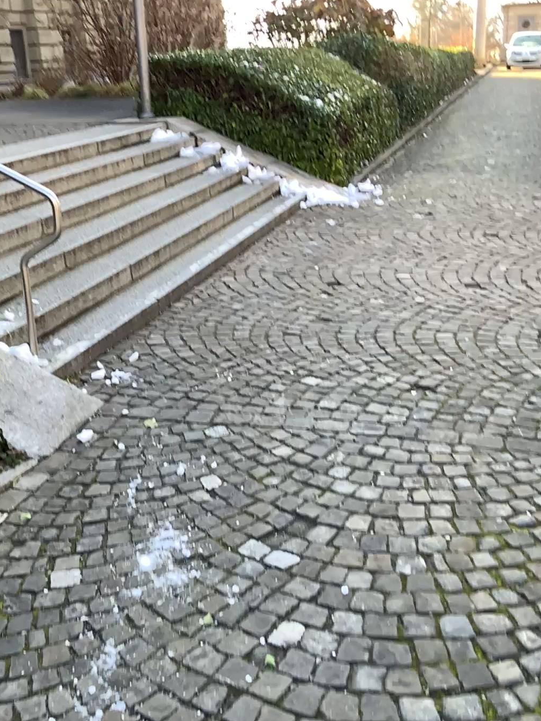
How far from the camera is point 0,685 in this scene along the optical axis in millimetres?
2337

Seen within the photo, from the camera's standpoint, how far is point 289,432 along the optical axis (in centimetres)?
383

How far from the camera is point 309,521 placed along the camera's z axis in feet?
10.2

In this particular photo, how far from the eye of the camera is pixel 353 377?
443cm

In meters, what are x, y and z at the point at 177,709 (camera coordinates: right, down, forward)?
(-0.24, 0.90, 2.22)

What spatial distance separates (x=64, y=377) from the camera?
4486 millimetres

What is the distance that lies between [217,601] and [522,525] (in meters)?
1.13

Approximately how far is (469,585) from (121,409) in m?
2.04

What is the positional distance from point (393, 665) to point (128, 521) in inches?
46.9

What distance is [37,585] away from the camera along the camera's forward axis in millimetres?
2785

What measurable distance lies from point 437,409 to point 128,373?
64.7 inches

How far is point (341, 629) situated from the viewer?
251cm

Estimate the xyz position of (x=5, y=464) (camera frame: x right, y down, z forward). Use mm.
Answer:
(-1118, 442, 3555)

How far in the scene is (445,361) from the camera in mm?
4609

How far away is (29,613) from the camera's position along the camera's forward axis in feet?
8.68

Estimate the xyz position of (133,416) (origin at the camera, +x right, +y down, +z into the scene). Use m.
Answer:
(-0.66, 0.27, 4.07)
